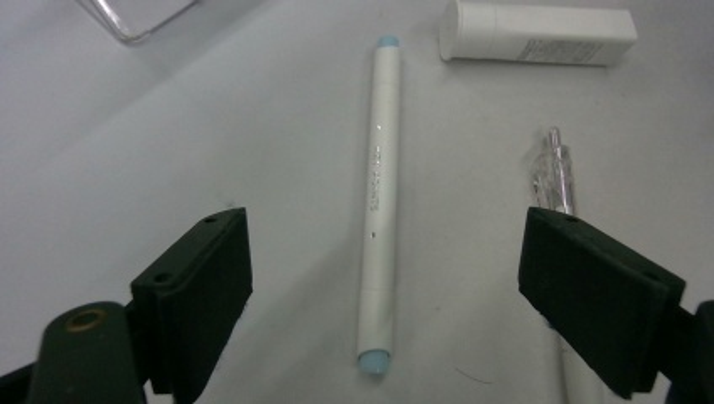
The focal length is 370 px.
Ignore everything else; how wide is the pen seen at (376, 327)? Answer: 0.5 inches
How far away from the viewer does the short white cap-like tube seen at (467, 27) sit? Answer: 6.4 inches
